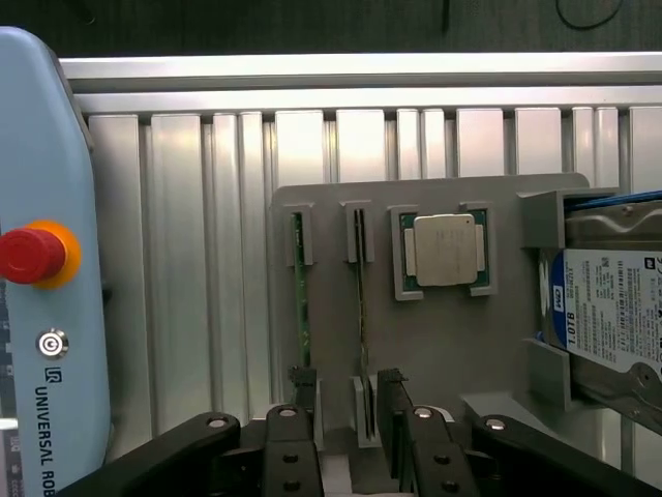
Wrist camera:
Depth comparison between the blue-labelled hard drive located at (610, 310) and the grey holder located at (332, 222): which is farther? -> The grey holder, by depth.
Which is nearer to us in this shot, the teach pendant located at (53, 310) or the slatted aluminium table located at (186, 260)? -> Looks like the teach pendant.
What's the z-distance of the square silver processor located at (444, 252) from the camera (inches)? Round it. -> Roughly 10 inches.
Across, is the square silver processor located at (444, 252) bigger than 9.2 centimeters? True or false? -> false
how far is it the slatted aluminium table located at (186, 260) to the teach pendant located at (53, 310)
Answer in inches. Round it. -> It comes to 3 inches.
